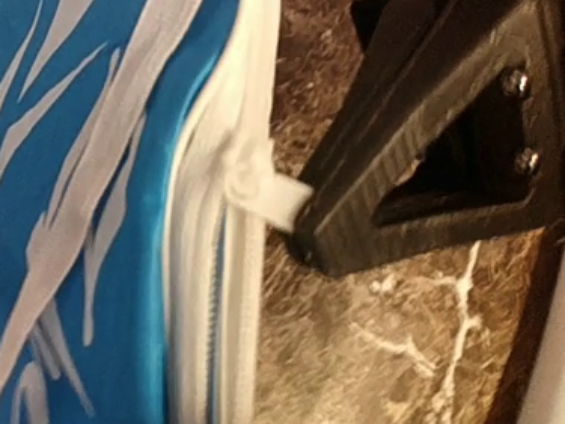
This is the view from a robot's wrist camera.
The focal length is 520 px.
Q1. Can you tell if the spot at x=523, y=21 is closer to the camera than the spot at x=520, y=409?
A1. Yes

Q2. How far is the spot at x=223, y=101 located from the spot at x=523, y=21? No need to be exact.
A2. About 7 cm

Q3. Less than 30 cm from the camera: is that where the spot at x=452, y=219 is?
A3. Yes

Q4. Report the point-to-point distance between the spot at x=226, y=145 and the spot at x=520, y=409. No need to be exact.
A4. About 34 cm

